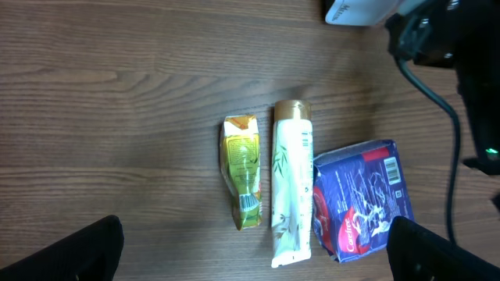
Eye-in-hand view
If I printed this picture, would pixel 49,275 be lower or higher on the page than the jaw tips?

lower

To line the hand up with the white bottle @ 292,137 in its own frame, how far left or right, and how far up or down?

right by 5.1 cm, down by 5.9 cm

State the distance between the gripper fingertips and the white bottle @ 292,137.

around 22.2 cm

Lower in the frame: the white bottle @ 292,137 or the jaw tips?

the jaw tips

